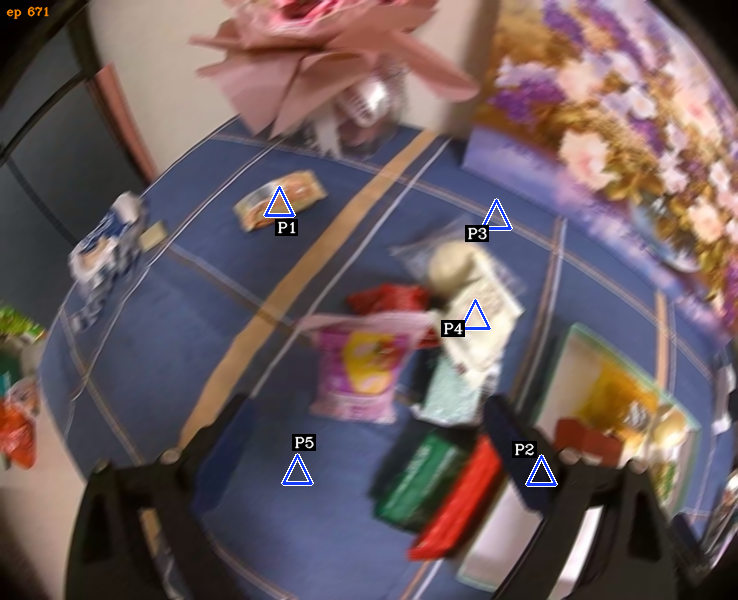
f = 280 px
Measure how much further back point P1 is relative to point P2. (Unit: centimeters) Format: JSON {"result_cm": 22.0}
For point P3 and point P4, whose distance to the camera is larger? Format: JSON {"result": "point P3"}
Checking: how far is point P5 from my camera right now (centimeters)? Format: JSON {"result_cm": 19.4}
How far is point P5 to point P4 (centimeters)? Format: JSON {"result_cm": 17.9}
